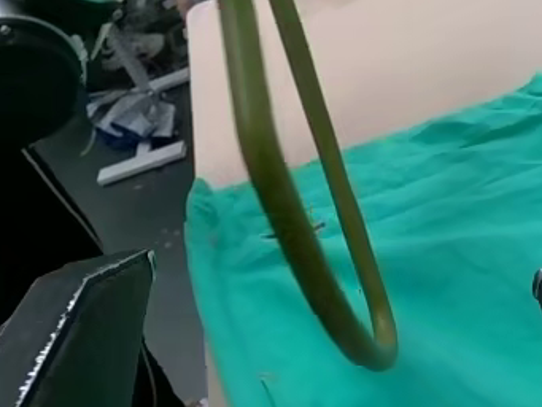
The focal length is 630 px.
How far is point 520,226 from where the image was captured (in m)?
0.308

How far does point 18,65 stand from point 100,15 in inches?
1.74

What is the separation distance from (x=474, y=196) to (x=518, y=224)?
34 mm

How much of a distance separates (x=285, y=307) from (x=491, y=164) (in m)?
0.141

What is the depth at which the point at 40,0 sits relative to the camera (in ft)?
0.914

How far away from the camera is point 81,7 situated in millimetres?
284

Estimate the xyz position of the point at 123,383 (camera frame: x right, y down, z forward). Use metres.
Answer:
(-0.019, 0.024, 0.083)

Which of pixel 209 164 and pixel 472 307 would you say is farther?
pixel 209 164

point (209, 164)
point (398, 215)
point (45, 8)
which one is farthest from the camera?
point (209, 164)

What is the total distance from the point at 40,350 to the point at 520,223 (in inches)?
11.31

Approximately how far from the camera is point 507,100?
1.221 feet

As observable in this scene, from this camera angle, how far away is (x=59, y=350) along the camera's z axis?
6.5 cm

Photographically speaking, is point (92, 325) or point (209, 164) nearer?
point (92, 325)

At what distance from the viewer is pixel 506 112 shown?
366 mm

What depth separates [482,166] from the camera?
35.1 centimetres

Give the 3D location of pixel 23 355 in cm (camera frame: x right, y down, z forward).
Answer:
(-2.5, 1.5, 6.4)

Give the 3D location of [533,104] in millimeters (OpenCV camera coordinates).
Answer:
(150, -57, 355)

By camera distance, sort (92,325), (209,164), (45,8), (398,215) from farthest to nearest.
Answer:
(209,164), (398,215), (45,8), (92,325)

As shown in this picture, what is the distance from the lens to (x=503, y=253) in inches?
11.73

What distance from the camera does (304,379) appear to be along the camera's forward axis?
291mm

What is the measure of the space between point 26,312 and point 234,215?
328 millimetres

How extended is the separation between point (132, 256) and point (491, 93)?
35.3 cm

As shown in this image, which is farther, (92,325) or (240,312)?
(240,312)
